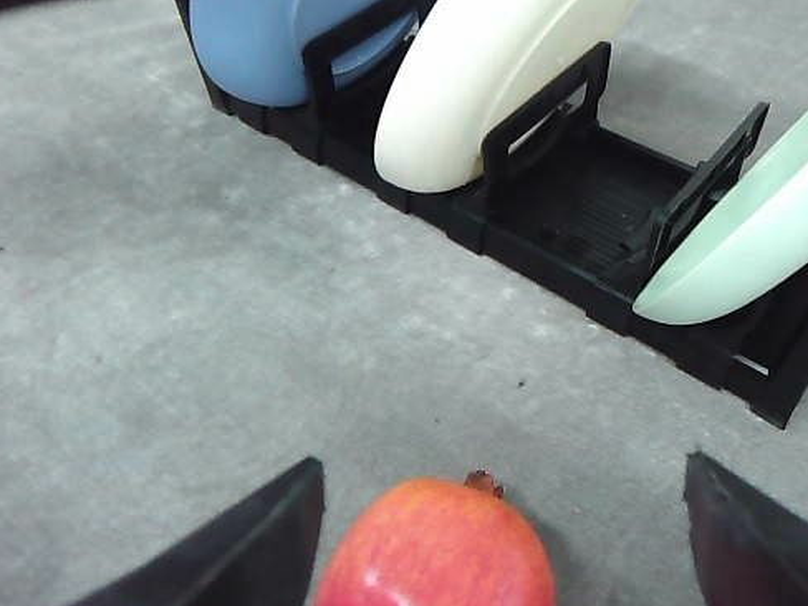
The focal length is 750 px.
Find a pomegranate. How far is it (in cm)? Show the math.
Location: (436, 591)
Opposite edges: (320, 586), (553, 586)
Span in the image = 553 - 320 = 233 px
Physical span ≈ 7.6 cm
Distance = focal length × physical span / span in the image = 750 × 7.6 / 233 = 24.5 cm
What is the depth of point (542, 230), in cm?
41.0
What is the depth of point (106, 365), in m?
0.363
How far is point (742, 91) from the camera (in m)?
0.506
